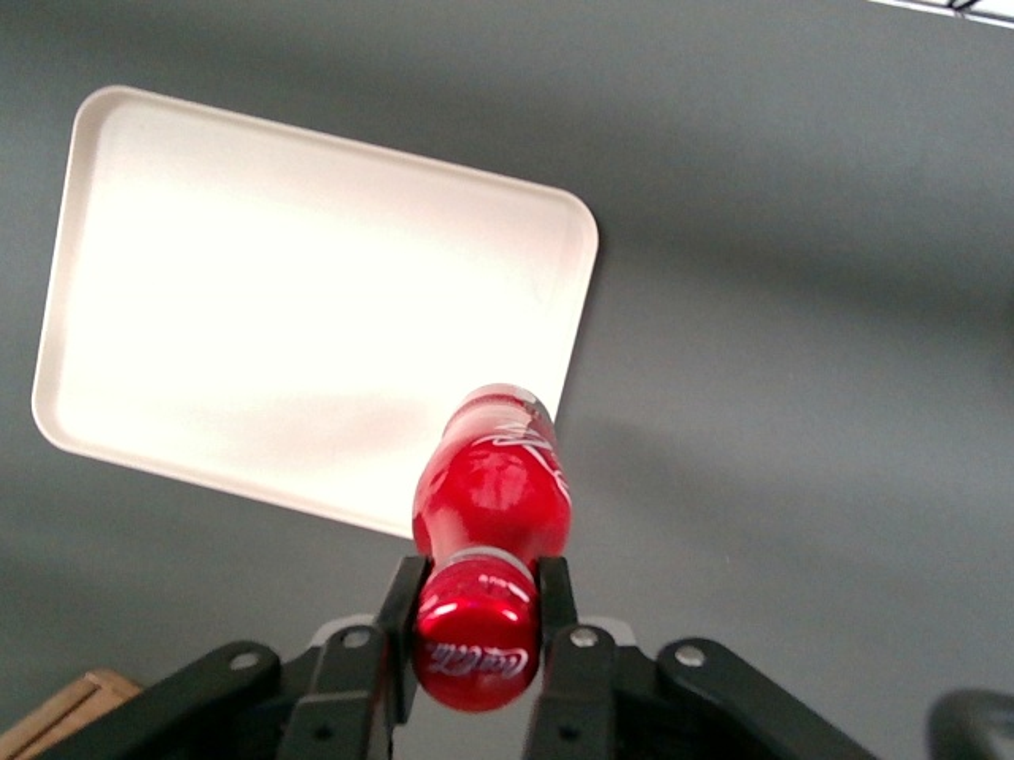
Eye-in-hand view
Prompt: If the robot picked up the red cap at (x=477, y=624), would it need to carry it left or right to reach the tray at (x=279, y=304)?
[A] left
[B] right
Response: [A] left

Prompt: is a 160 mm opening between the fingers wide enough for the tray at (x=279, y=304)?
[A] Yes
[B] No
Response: [B] No

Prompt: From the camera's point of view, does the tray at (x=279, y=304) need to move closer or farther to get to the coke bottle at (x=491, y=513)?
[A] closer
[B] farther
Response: [A] closer

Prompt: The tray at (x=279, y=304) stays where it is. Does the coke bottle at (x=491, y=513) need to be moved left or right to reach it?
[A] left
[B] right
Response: [A] left

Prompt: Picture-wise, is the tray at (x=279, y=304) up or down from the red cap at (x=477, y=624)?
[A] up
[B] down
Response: [A] up

